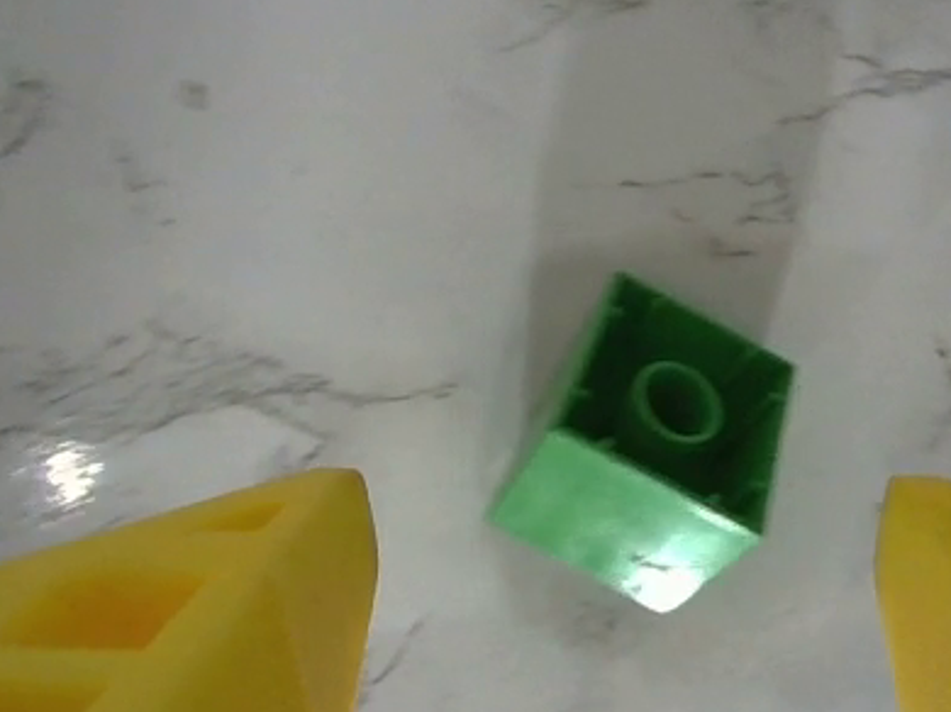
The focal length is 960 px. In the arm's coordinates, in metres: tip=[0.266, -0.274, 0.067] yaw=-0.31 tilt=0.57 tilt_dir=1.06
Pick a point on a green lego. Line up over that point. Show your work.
Green lego: at (640, 486)
Where the gripper would land: (602, 465)
Gap right in the image ≈ 0.005 m
Gap up in the image ≈ -0.003 m
Image right, in the arm's axes = (cos(yaw), sin(yaw)) = (cos(-0.31), sin(-0.31)) = (0.952, -0.305)
Image up, in the arm's axes = (-sin(yaw), cos(yaw)) = (0.305, 0.952)
Move = gap right × image right + gap up × image up = 0.005 × (0.952, -0.305) + (-0.003) × (0.305, 0.952) = (0.004, -0.004) m
Target = tip + move = (0.266, -0.274) + (0.004, -0.004) = (0.270, -0.278) m
Length of the move = √(0.004² + (-0.004)²) = 0.006 m
Lined up already (within 0.02 m)? 0.006 < 0.02, so yes
